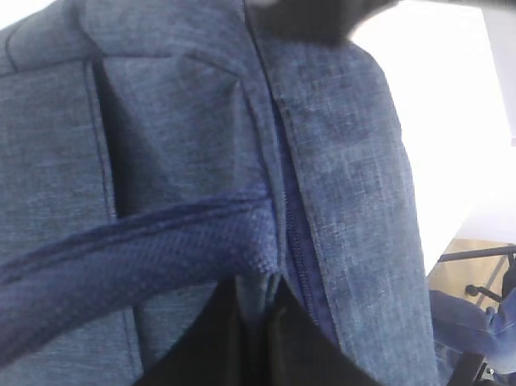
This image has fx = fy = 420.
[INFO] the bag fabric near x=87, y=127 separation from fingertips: 7 centimeters
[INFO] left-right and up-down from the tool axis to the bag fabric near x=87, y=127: 5 centimeters to the left, 5 centimeters up
